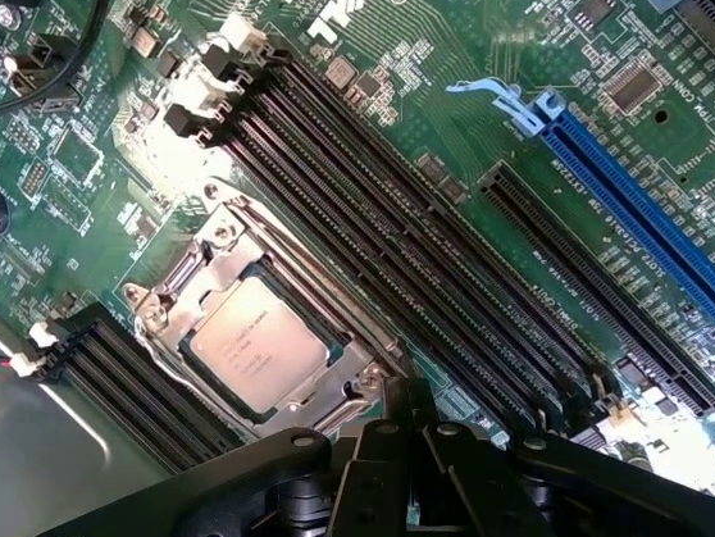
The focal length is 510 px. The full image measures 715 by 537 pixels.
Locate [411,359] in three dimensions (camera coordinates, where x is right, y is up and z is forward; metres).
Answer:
(0.018, -0.030, 0.167)

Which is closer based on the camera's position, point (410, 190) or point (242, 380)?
point (410, 190)

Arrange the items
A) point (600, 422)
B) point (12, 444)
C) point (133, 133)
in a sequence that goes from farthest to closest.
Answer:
1. point (12, 444)
2. point (133, 133)
3. point (600, 422)

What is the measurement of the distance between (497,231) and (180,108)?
0.316ft

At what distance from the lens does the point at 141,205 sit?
0.578 ft

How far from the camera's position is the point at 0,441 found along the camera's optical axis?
0.616 ft

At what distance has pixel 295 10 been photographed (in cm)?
14.0

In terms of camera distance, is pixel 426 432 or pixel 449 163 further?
pixel 449 163

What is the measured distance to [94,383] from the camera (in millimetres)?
207

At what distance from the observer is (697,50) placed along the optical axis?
0.12 meters

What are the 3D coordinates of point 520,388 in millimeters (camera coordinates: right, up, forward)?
(51, -37, 156)

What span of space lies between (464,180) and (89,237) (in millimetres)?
138

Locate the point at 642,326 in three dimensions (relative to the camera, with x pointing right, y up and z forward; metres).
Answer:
(0.076, -0.015, 0.134)

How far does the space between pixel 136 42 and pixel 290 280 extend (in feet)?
0.29

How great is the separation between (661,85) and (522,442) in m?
0.09

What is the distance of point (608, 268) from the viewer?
0.14 meters

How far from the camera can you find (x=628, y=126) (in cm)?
12.7

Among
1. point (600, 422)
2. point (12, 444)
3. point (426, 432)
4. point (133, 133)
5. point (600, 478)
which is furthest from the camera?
point (12, 444)

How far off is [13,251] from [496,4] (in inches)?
7.77

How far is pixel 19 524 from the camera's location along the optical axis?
0.576 feet

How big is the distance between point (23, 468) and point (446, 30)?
8.24 inches

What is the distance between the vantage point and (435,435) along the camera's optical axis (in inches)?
4.40

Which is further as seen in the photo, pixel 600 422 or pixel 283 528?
pixel 600 422
